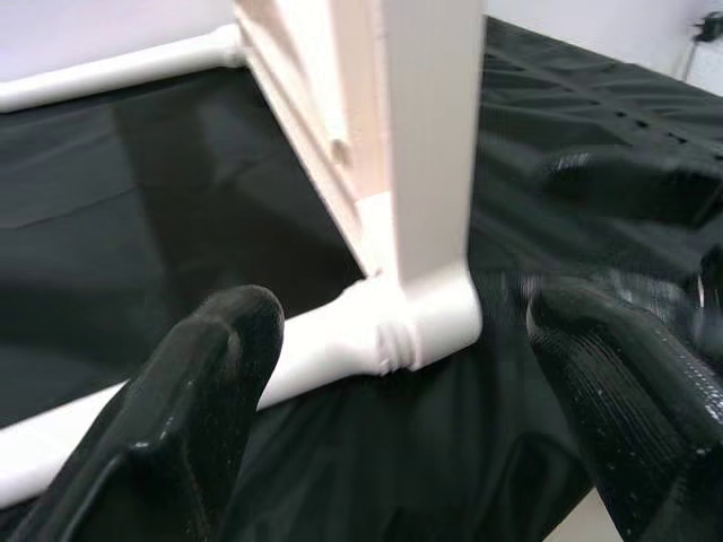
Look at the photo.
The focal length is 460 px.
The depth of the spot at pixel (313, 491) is 17 centimeters.
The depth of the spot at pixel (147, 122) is 43 centimeters.
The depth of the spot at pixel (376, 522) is 16 centimeters.
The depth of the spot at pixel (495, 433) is 18 centimeters.
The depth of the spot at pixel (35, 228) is 31 centimeters.
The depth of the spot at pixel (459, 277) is 19 centimeters.
